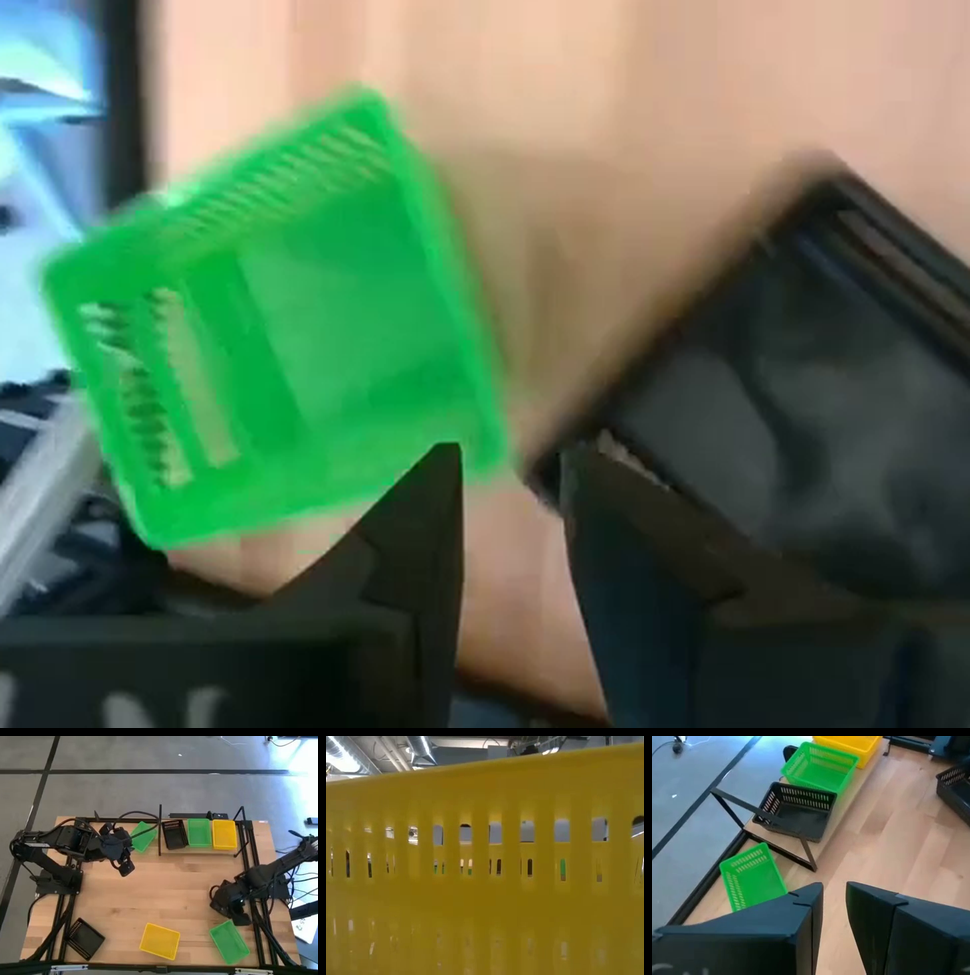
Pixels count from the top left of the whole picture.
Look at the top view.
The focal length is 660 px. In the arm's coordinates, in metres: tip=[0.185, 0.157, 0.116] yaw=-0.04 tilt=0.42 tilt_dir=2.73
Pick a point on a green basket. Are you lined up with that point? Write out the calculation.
Green basket: at (278, 303)
Going straight down, the gripper lands at: (630, 346)
Gap right in the picture ≈ -0.139 m
Gap up in the picture ≈ 0.008 m
Picture right, in the arm's axes = (cos(yaw), sin(yaw)) = (cos(-0.04), sin(-0.04)) = (0.999, -0.040)
Picture up, in the arm's axes = (-sin(yaw), cos(yaw)) = (0.040, 0.999)
Move = gap right * picture right + gap up * picture up = -0.139 * (0.999, -0.040) + 0.008 * (0.040, 0.999) = (-0.139, 0.014) m
Goal = tip + move = (0.185, 0.157) + (-0.139, 0.014) = (0.046, 0.171) m
Length of the move = sqrt((-0.139)^2 + 0.014^2) = 0.140 m
Lined up (within 0.02 m)? 0.140 >= 0.02, so no
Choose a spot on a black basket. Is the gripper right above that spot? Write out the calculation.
Black basket: at (843, 403)
Going straight down, the gripper lands at: (630, 346)
Gap right in the picture ≈ 0.066 m
Gap up in the picture ≈ -0.012 m
Picture right, in the arm's axes = (cos(yaw), sin(yaw)) = (cos(-0.04), sin(-0.04)) = (0.999, -0.040)
Picture up, in the arm's axes = (-sin(yaw), cos(yaw)) = (0.040, 0.999)
Move = gap right * picture right + gap up * picture up = 0.066 * (0.999, -0.040) + (-0.012) * (0.040, 0.999) = (0.065, -0.015) m
Goal = tip + move = (0.185, 0.157) + (0.065, -0.015) = (0.250, 0.142) m
Length of the move = sqrt(0.065^2 + (-0.015)^2) = 0.067 m
Lined up (within 0.02 m)? 0.067 >= 0.02, so no
